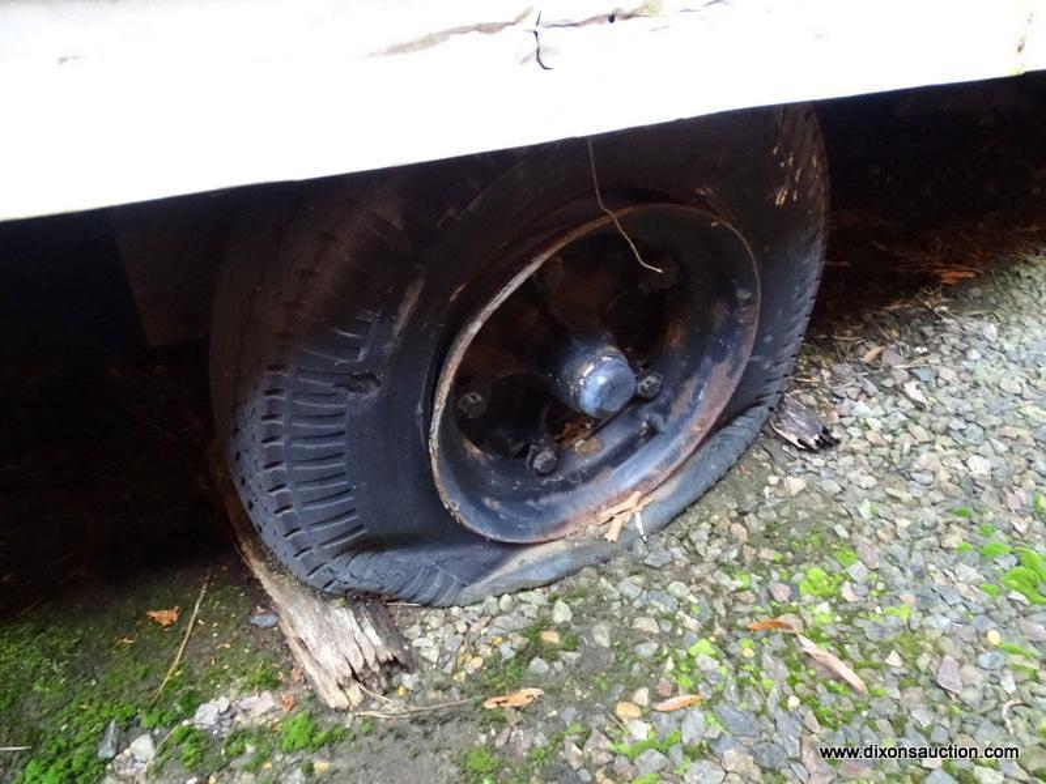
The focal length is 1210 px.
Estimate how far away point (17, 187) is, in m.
0.728
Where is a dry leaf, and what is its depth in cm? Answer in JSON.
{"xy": [832, 664], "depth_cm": 116.3}
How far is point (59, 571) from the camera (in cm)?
119.8
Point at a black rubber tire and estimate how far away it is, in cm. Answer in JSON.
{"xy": [394, 320], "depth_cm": 99.5}
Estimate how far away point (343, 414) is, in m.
1.025
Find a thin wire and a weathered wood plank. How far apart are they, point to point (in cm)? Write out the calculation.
Thin wire: pixel (613, 216), depth ≈ 103.7 cm
Weathered wood plank: pixel (318, 618), depth ≈ 114.0 cm
Gap across the image ≈ 45.5 cm
Depth gap = 114.0 - 103.7 = 10.3 cm
Distance = √(gap across the image² + depth gap²) = √(45.5² + 10.3²) = 46.7 cm
